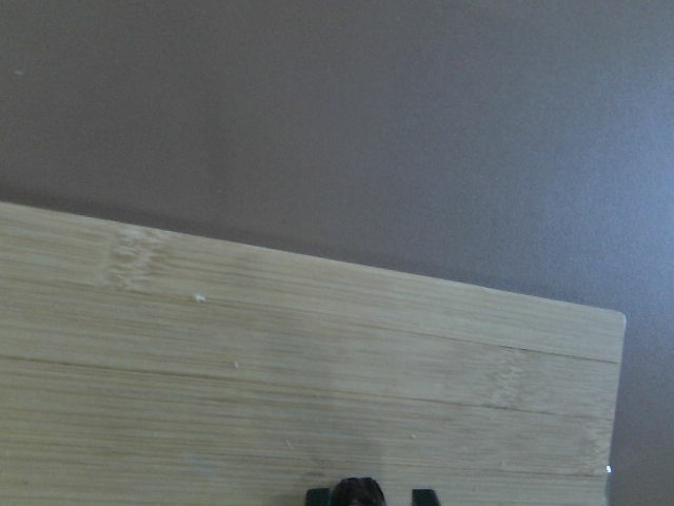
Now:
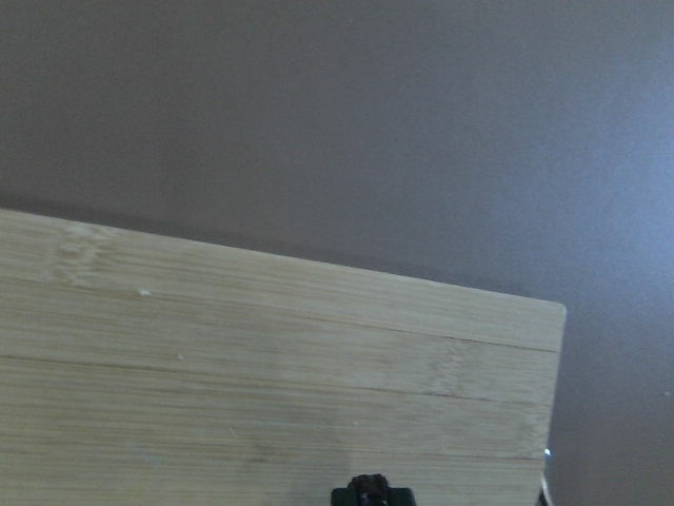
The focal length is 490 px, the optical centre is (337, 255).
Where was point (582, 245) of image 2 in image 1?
[637, 250]
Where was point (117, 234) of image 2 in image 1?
[172, 238]
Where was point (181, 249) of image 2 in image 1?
[236, 253]
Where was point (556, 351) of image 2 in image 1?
[617, 362]
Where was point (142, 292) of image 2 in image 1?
[197, 297]
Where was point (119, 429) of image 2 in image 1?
[173, 441]
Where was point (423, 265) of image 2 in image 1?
[476, 271]
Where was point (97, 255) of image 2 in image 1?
[151, 259]
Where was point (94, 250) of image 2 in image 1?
[148, 253]
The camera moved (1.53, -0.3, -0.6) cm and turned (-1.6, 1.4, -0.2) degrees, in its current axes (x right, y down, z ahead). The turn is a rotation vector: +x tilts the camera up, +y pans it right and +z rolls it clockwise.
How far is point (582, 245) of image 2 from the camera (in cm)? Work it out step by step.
In image 1: (637, 250)
Lens distortion: small
Corrected for the turn = (637, 250) rotated by (1.6, -1.4, 0.2) degrees = (621, 237)
Disparity in x = 621 - 582 = 39 px
Pixels from centre = 621 - 337 = 284 px
Depth = (focal length * move right - pixels from centre * move ahead) / disparity = (490 * 1.53 - 284 * (-0.6)) / 39 = (749.7 - (-170.4)) / 39 = 920.1 / 39 = 23.6 cm
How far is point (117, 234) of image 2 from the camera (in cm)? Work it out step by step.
In image 1: (172, 238)
Lens distortion: small
Corrected for the turn = (172, 238) rotated by (1.6, -1.4, 0.2) degrees = (158, 223)
Disparity in x = 158 - 117 = 41 px
Pixels from centre = 158 - 337 = -179 px
Depth = (focal length * move right - pixels from centre * move ahead) / disparity = (490 * 1.53 - (-179) * (-0.6)) / 41 = (749.7 - 107.4) / 41 = 642.3 / 41 = 15.7 cm
